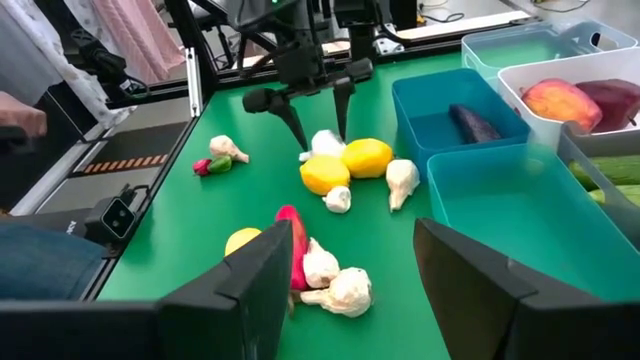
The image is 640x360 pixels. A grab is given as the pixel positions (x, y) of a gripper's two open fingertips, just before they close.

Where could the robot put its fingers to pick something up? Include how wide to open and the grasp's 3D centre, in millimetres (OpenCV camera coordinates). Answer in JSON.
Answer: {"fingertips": [[192, 174], [244, 151]], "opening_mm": 90, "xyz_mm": [-163, -30, 526]}

